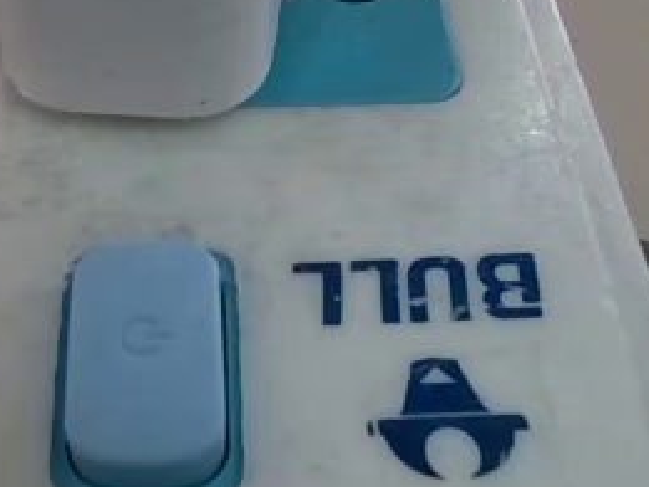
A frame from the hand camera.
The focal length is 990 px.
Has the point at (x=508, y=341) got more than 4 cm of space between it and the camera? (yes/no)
yes

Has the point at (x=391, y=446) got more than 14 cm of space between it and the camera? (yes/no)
no

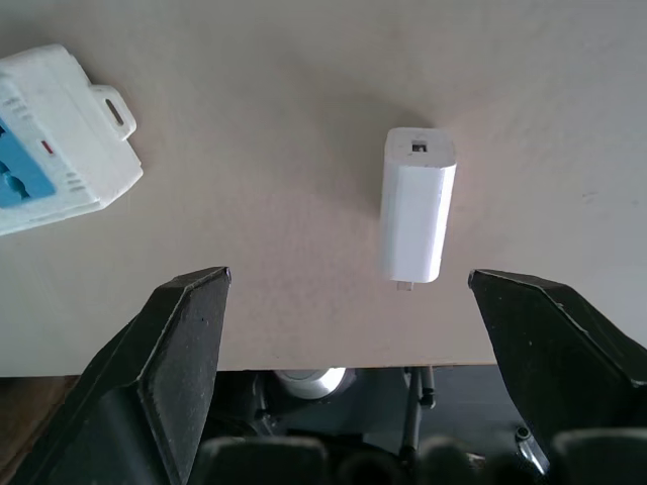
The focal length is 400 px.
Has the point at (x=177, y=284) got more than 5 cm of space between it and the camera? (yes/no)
yes

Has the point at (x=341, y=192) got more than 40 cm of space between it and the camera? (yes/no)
no

